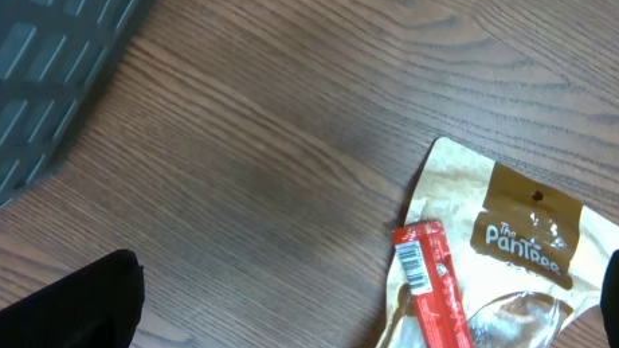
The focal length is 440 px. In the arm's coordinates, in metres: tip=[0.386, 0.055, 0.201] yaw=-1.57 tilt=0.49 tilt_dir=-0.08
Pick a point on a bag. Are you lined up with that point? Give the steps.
Bag: at (524, 241)
Where the gripper would land: (350, 178)
Error right in the image ≈ 0.114 m
Error up in the image ≈ -0.038 m
Image right, in the arm's axes = (cos(yaw), sin(yaw)) = (cos(-1.57), sin(-1.57)) = (0.001, -1.000)
Image up, in the arm's axes = (-sin(yaw), cos(yaw)) = (1.000, 0.001)
Move = error right * image right + error up * image up = 0.114 * (0.001, -1.000) + (-0.038) * (1.000, 0.001) = (-0.038, -0.114) m
Goal = tip + move = (0.386, 0.055) + (-0.038, -0.114) = (0.348, -0.059) m
Length of the move = sqrt((-0.038)^2 + (-0.114)^2) = 0.120 m
Lined up (within 0.02 m)? 0.120 >= 0.02, so no
